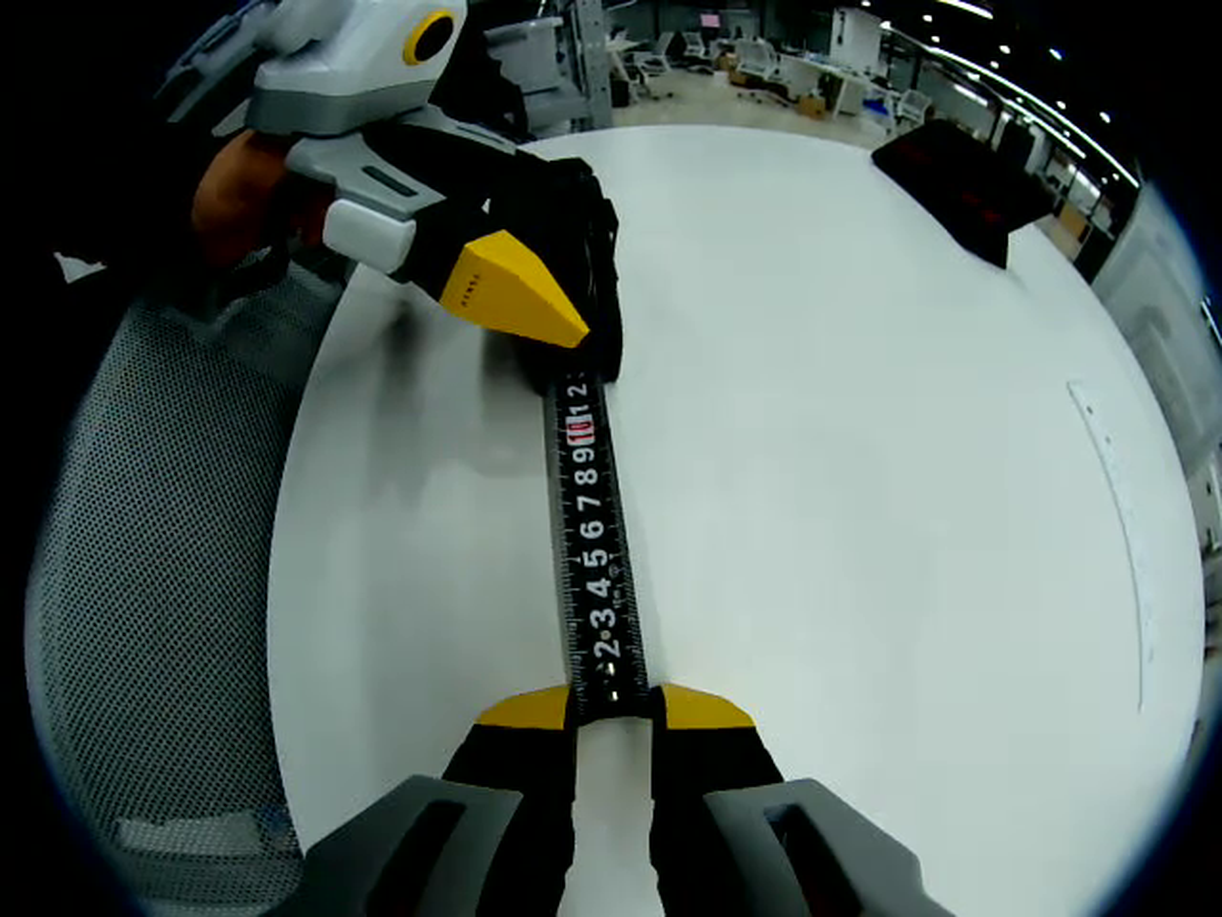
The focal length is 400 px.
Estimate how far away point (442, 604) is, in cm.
14.3
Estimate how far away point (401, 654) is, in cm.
13.5
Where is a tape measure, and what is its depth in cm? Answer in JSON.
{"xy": [608, 679], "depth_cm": 10.5}
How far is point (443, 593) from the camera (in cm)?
14.5
